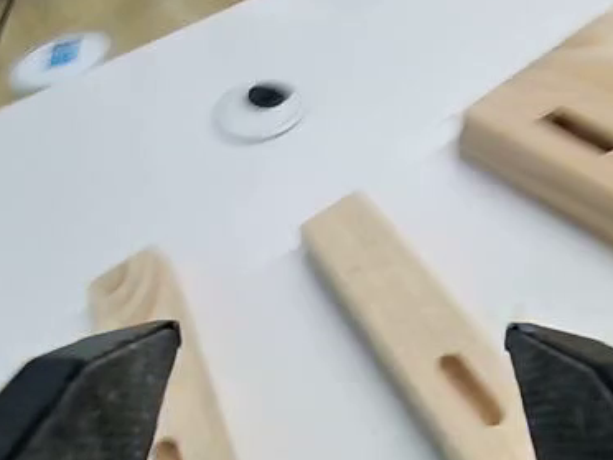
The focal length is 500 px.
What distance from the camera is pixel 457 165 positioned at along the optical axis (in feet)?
0.90

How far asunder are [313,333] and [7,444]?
163mm

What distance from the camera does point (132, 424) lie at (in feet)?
0.26

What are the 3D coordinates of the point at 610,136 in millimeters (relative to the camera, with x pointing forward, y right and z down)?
(237, 144, -44)

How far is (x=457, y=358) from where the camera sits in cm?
18.4

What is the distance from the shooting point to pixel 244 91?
353 mm

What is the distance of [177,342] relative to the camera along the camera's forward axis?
3.85 inches

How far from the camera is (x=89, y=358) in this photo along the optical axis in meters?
0.07

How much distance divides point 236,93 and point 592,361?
319mm

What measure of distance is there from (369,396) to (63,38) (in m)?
0.43

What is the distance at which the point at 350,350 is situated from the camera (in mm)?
205

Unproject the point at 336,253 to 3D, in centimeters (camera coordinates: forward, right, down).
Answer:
(22.9, 1.4, 1.1)

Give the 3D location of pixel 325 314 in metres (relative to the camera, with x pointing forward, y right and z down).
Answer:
(0.219, 0.009, 0.038)

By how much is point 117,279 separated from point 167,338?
16.5cm

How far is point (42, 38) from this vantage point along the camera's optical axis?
474mm

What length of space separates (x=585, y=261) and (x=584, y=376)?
0.17 metres

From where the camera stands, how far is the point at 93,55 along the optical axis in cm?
44.6
